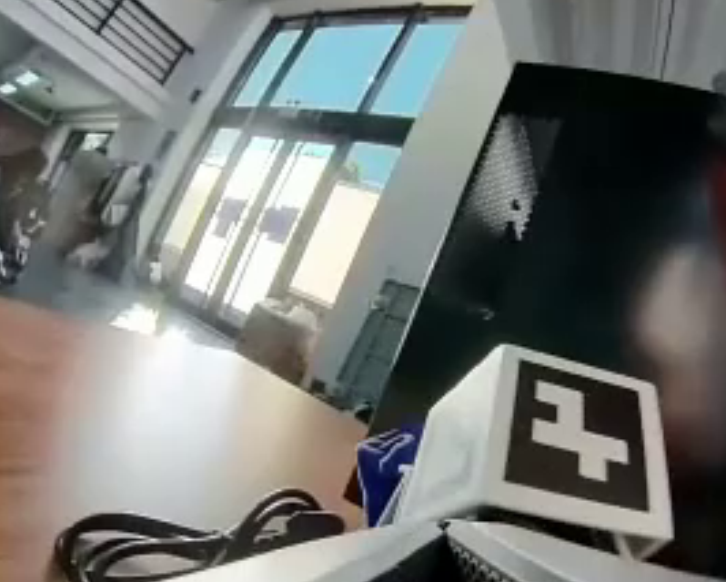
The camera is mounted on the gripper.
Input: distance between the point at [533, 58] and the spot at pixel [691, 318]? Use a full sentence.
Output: Measured in 3D, the distance from the point at [533, 58] to the spot at pixel [691, 318] is 2.38 m.
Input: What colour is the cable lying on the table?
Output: Black
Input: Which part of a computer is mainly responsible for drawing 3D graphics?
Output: The graphics processor (GPU)
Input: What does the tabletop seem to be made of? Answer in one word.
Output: Wood
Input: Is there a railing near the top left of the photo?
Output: Yes, there is.
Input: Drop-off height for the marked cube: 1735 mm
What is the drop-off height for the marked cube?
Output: 1735 mm
